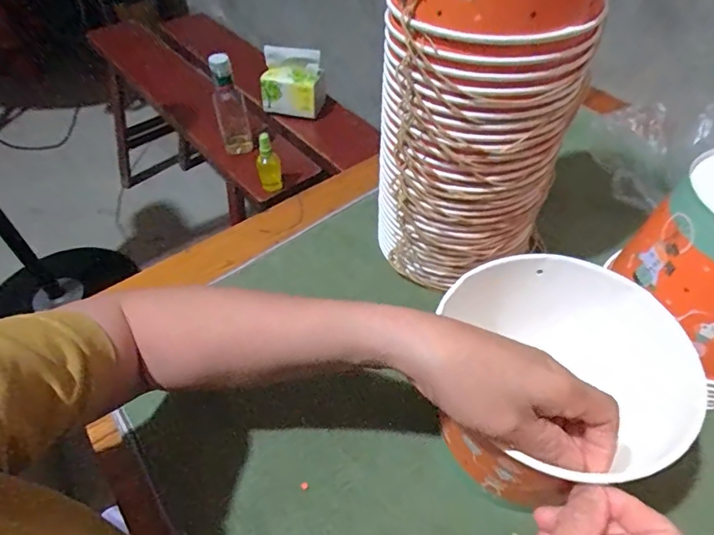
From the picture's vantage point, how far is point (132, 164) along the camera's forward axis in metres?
1.693

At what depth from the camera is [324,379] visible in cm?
44.8

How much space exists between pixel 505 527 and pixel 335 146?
3.320 feet

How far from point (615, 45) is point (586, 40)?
0.489 meters

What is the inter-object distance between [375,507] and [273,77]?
0.975m

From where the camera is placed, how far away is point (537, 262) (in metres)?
0.363

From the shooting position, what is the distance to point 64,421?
10.32 inches

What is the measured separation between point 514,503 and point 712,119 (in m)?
0.495

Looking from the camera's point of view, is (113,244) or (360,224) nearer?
(360,224)

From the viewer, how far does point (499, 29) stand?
1.028 ft

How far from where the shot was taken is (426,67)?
35.0 centimetres

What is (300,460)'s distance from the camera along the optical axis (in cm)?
39.2

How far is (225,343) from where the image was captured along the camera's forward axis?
0.962ft

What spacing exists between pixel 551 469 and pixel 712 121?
0.500 m

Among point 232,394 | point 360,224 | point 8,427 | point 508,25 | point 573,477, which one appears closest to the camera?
point 8,427

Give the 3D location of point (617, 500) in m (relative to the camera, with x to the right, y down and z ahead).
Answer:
(0.141, 0.126, 0.255)

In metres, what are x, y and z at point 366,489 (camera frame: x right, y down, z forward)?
(0.008, 0.178, 0.379)

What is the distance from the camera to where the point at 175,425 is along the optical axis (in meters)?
0.425

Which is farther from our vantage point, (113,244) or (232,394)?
(113,244)

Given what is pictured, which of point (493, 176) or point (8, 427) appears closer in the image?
point (8, 427)

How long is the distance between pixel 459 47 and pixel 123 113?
2.034 metres

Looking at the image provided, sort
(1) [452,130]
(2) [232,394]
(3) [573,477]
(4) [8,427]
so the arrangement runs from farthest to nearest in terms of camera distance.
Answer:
(2) [232,394] > (1) [452,130] > (3) [573,477] > (4) [8,427]

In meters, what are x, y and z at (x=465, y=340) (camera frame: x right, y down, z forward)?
(0.060, 0.040, 0.261)
